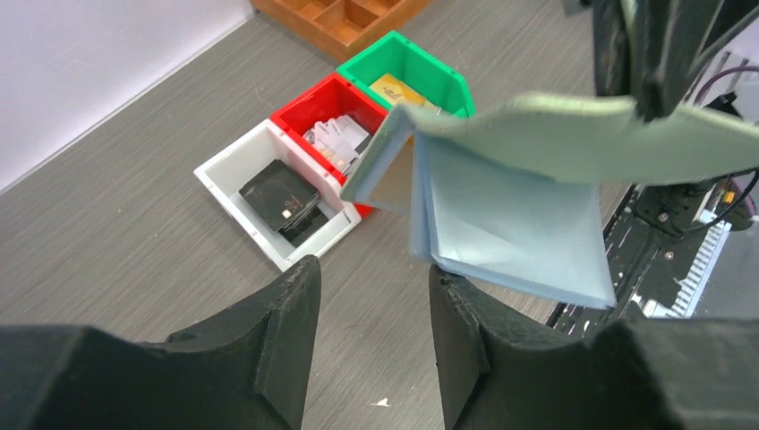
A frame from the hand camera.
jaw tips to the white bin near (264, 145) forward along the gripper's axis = 33 cm
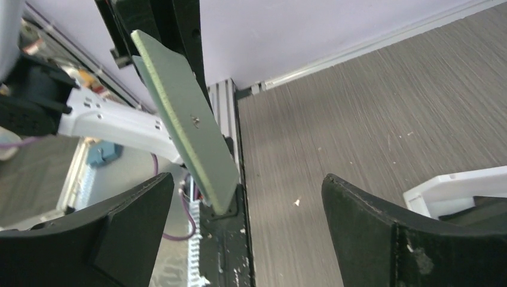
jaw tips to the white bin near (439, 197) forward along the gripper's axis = 11 cm
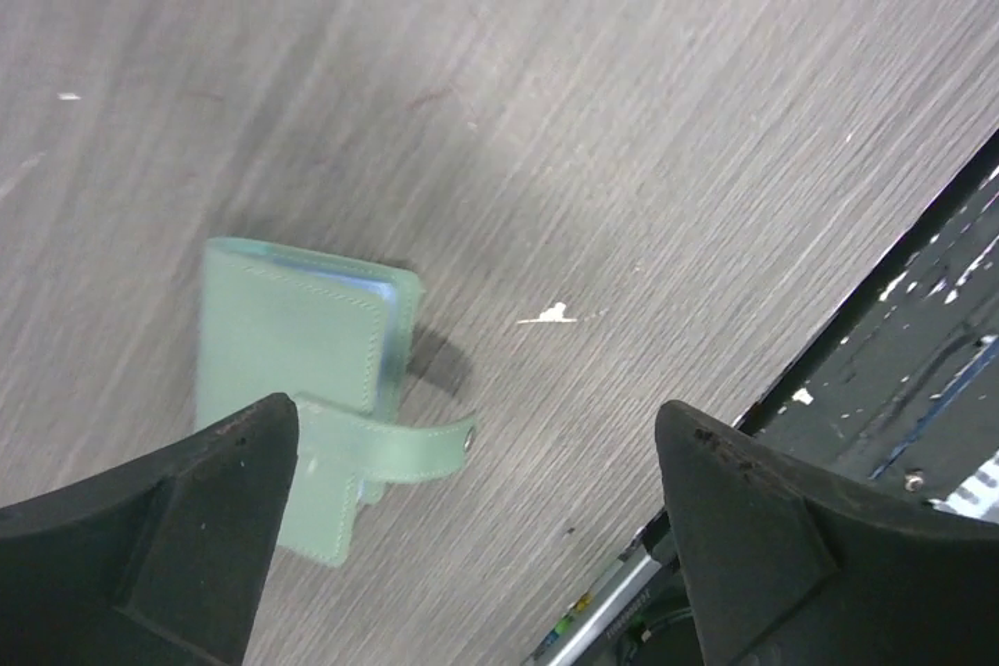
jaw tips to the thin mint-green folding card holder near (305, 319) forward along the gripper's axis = 5 cm
